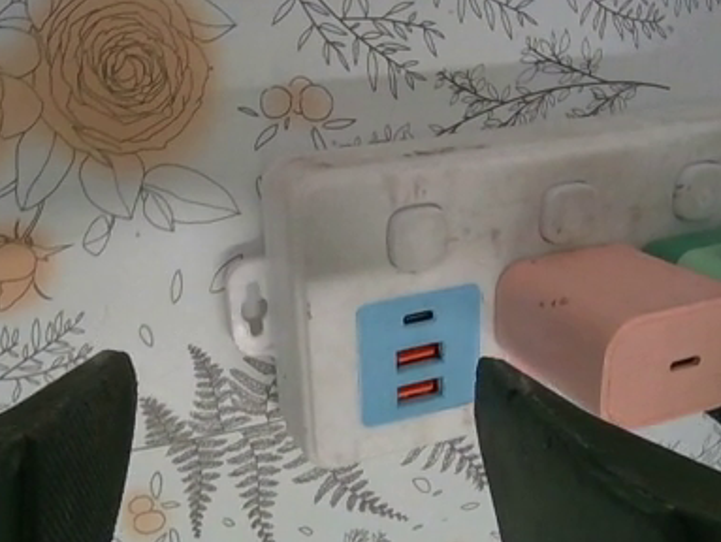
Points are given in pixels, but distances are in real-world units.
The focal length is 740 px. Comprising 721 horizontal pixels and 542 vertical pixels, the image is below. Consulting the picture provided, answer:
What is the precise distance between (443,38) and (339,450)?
0.111 m

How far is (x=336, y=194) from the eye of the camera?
0.546 ft

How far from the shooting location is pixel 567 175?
0.189m

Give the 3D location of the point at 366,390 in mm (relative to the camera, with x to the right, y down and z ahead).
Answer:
(1, 30, 184)

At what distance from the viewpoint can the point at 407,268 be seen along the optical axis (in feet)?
0.583

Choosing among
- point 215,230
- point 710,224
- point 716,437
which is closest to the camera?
point 215,230

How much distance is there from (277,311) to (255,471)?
0.196 ft

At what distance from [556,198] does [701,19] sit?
0.087 meters

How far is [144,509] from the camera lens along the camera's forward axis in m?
0.205

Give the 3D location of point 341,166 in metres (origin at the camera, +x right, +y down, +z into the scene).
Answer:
(-0.005, -0.024, 0.170)

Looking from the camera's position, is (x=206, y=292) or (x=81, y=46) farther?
(x=206, y=292)

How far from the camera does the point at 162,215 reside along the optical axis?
183 millimetres

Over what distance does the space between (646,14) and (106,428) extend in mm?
188

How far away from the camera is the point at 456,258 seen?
0.183 m

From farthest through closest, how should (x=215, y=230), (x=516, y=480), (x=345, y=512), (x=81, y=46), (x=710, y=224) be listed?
(x=345, y=512), (x=710, y=224), (x=215, y=230), (x=81, y=46), (x=516, y=480)

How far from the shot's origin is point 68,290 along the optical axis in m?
0.179

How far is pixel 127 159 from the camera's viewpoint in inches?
6.90

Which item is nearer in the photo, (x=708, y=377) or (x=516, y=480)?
(x=516, y=480)

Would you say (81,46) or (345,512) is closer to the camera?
(81,46)

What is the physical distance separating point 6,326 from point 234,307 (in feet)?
0.187

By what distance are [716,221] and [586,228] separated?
0.142 feet

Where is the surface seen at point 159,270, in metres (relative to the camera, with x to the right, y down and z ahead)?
(-0.052, 0.000, 0.186)

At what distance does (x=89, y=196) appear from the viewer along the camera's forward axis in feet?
0.572
